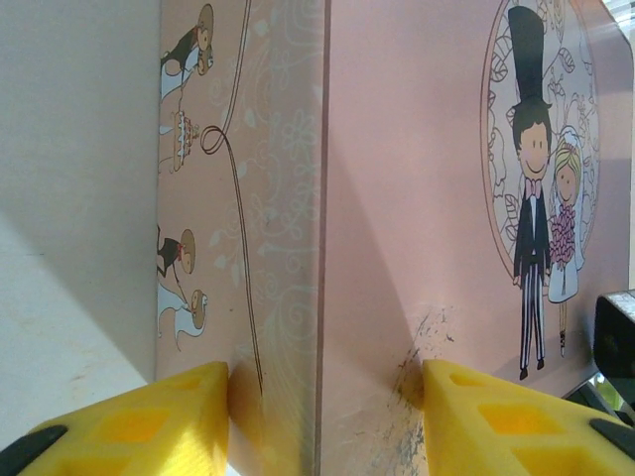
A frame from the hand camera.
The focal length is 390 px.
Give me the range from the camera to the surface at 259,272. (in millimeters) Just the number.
82
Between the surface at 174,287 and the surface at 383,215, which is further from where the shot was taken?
surface at 174,287
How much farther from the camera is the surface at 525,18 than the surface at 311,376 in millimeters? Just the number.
50
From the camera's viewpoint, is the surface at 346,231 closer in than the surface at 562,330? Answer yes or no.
Yes.
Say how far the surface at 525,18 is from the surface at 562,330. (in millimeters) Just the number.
118
